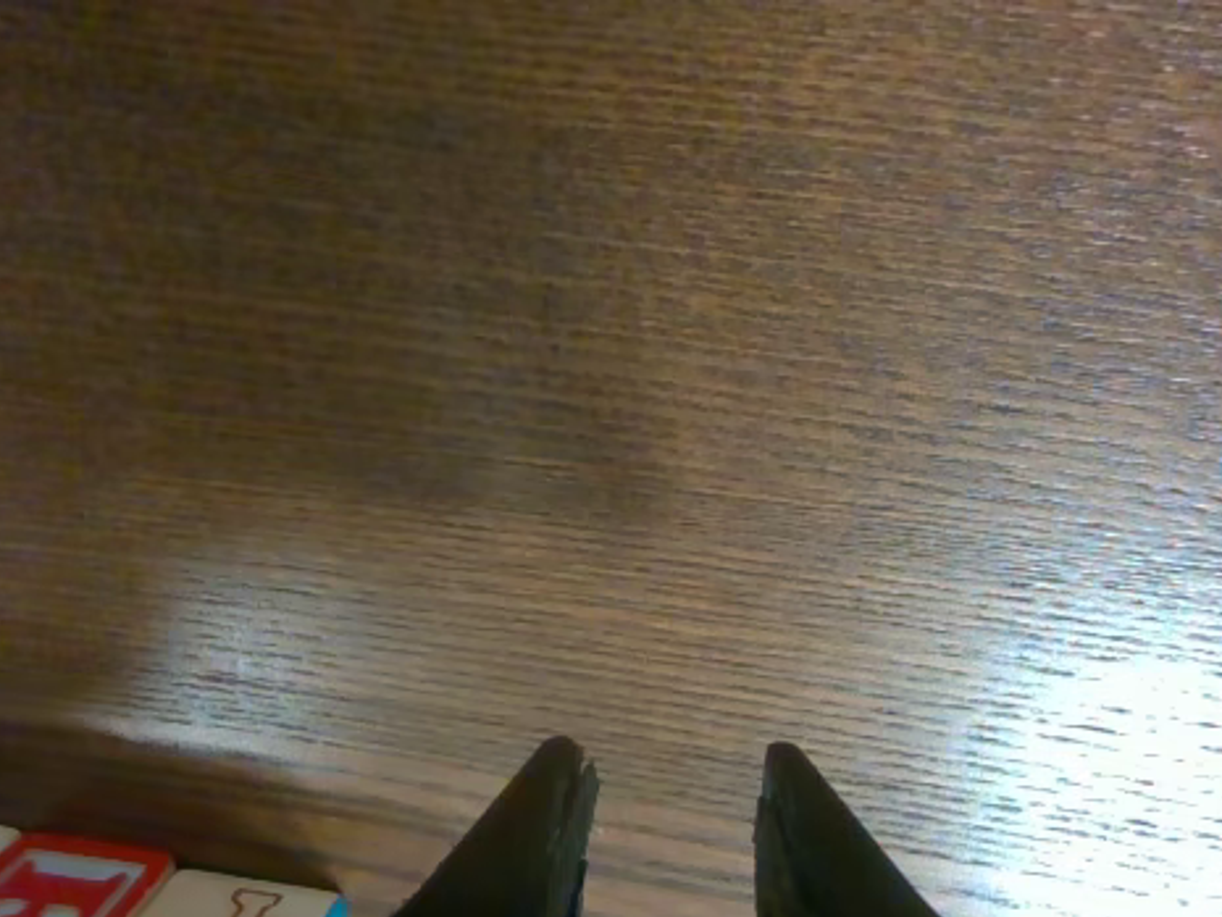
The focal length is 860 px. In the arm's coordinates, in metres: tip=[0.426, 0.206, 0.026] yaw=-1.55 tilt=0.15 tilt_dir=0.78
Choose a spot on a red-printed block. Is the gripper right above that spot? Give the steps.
Red-printed block: pixel (56, 894)
Spot straight below the gripper: (689, 635)
Offset right in the picture: about -0.106 m
Offset up in the picture: about -0.051 m
Picture right, in the arm's axes = (cos(yaw), sin(yaw)) = (cos(-1.55), sin(-1.55)) = (0.021, -1.000)
Picture up, in the arm's axes = (-sin(yaw), cos(yaw)) = (1.000, 0.021)
Move = offset right * picture right + offset up * picture up = -0.106 * (0.021, -1.000) + (-0.051) * (1.000, 0.021) = (-0.053, 0.105) m
Target = tip + move = (0.426, 0.206) + (-0.053, 0.105) = (0.373, 0.311) m
Length of the move = sqrt((-0.053)^2 + 0.105^2) = 0.118 m
Lined up (within 0.02 m)? 0.118 >= 0.02, so no
